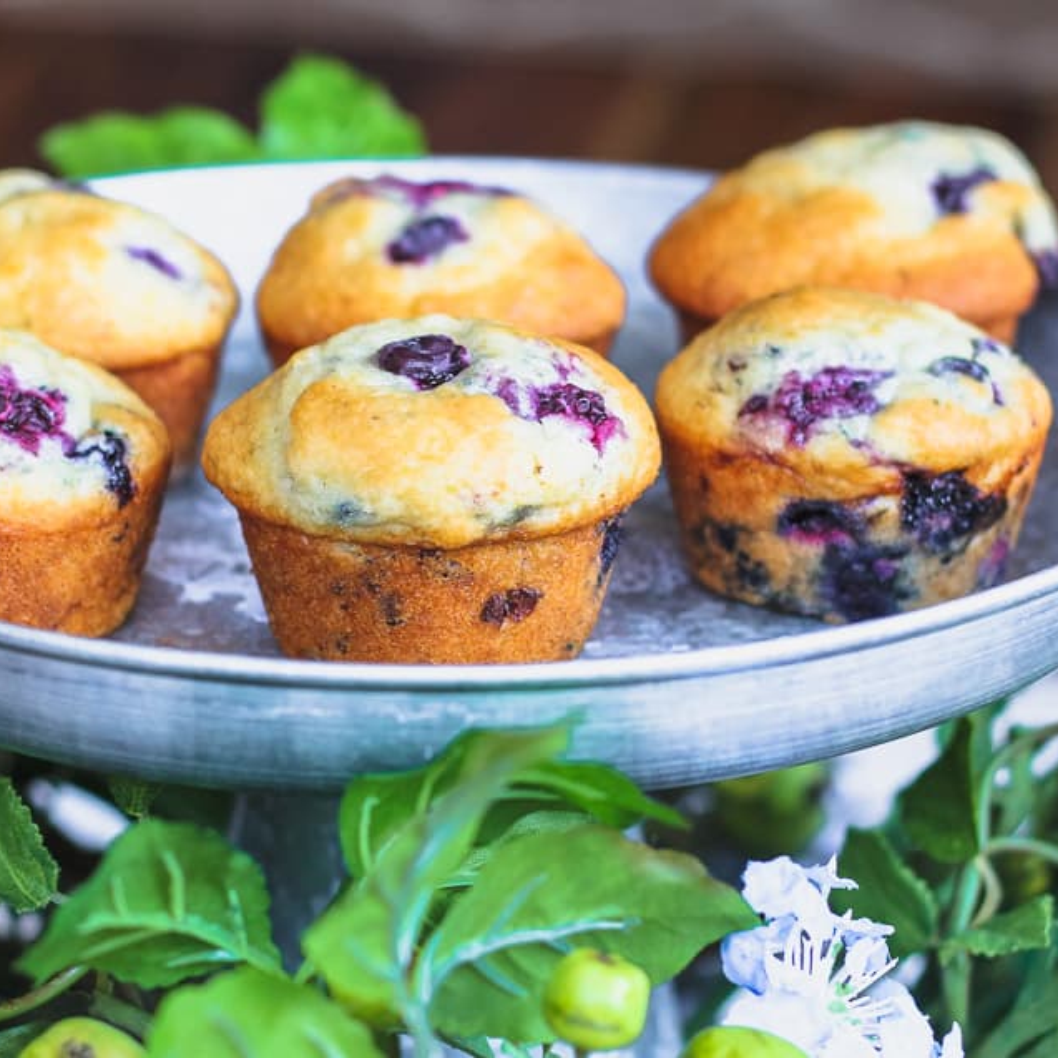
Q: Determine whether the green leaf located at <560, 919> is wider than 7 centimetres.
A) No
B) Yes
A: A
Q: How far does the green leaf located at <560, 919> lie from the point of view of this shot?
A) 42.9 centimetres
B) 24.7 centimetres
A: A
